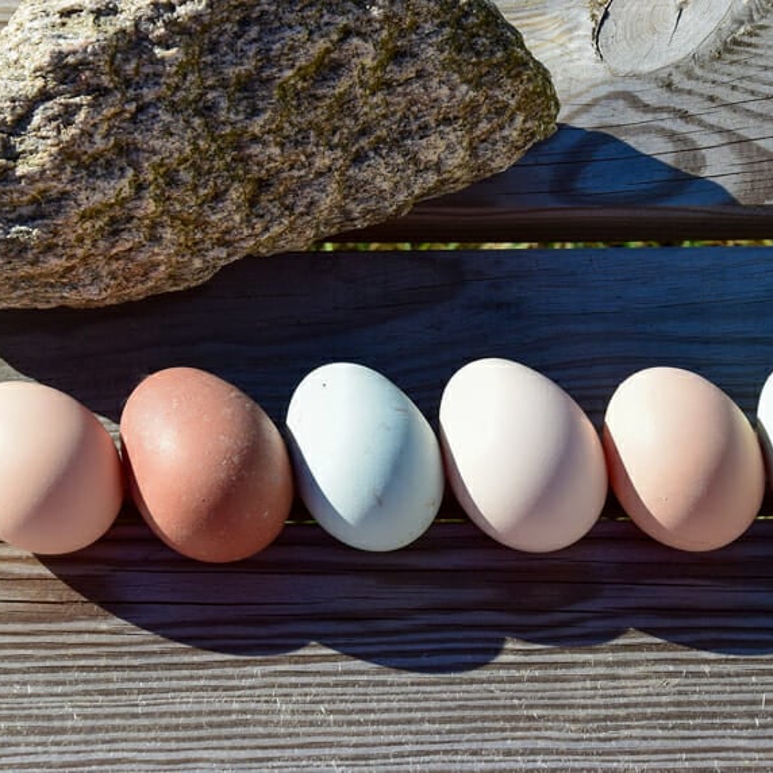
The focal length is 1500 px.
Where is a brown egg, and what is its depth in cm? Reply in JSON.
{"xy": [206, 465], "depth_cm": 39.6}
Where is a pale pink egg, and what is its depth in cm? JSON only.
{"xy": [683, 458], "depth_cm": 40.5}
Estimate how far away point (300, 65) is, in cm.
39.7
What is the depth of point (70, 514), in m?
0.40
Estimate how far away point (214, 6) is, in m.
0.39
